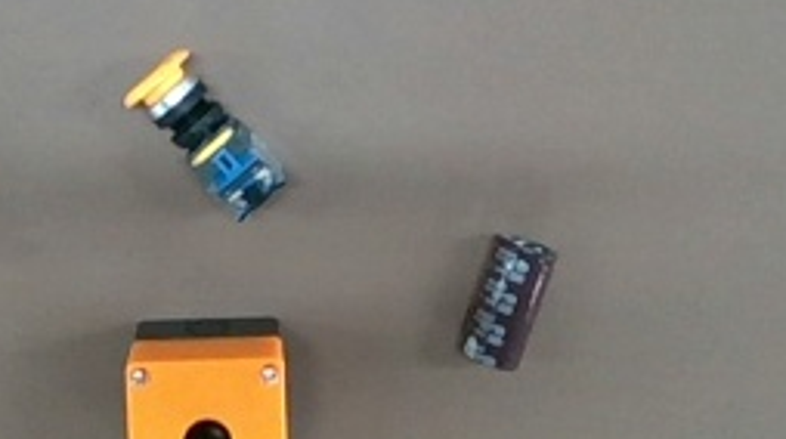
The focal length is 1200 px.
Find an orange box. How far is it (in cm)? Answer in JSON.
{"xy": [202, 378], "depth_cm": 54.0}
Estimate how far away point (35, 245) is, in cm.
58.9
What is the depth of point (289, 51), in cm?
57.8
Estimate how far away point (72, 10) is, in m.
0.571
